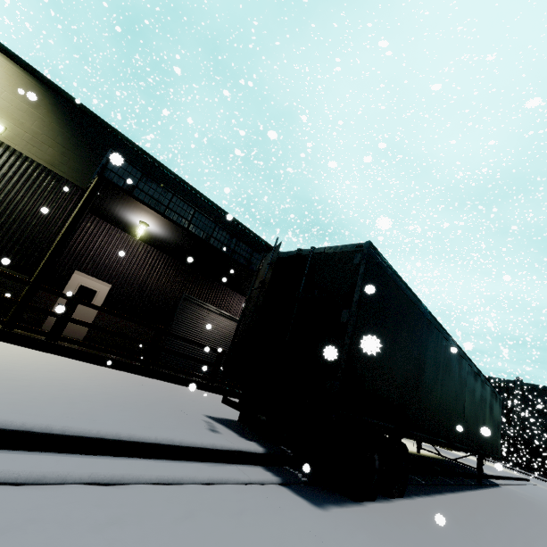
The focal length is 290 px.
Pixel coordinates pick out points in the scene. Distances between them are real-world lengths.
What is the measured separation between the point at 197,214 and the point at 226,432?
1063 cm

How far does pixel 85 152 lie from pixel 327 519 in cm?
1248

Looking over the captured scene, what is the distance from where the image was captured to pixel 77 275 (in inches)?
458

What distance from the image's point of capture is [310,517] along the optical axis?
10.8 feet

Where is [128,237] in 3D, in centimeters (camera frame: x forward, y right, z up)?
(1299, -666, 165)

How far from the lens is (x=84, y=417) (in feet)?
10.5

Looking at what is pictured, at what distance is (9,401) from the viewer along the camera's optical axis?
2.92 metres

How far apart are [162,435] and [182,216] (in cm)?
1092

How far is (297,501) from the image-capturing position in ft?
11.8

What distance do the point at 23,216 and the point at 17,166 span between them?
159 cm

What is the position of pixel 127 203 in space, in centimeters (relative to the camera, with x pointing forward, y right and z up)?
(993, -516, 246)

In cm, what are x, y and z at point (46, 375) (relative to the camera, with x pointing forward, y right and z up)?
(459, -368, -165)

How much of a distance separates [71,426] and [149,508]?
1.07 meters

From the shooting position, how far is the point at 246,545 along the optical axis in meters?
2.34

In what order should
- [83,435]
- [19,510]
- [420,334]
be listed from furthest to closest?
[420,334], [83,435], [19,510]

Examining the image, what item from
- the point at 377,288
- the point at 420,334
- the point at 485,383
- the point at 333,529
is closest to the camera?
the point at 333,529

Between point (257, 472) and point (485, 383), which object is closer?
point (257, 472)

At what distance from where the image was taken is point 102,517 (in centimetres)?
208

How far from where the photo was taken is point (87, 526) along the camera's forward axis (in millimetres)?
1949

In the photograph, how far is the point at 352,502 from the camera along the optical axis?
13.9 ft

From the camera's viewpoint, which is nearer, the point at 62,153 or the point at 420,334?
the point at 420,334

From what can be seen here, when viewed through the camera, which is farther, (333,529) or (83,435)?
(333,529)

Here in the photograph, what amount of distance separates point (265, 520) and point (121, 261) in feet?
40.5
